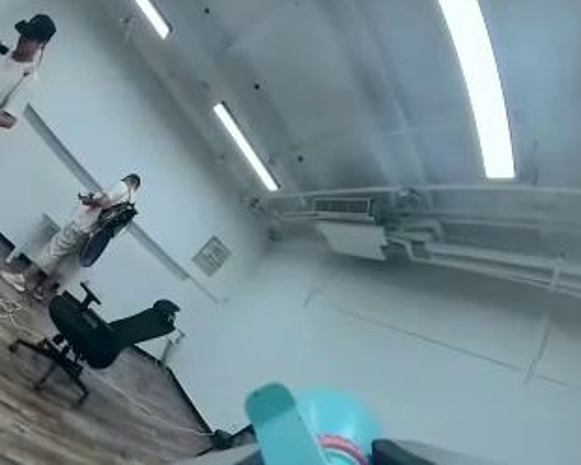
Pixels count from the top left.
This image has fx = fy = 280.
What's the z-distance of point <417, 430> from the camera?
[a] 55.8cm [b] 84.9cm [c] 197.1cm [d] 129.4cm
[c] 197.1cm
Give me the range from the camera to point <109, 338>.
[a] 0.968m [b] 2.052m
[b] 2.052m
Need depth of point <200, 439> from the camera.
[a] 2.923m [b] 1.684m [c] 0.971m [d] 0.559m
[a] 2.923m
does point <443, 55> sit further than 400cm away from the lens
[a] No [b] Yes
[a] No
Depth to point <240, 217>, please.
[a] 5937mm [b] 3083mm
[a] 5937mm
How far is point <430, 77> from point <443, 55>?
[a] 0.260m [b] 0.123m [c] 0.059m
[a] 0.260m
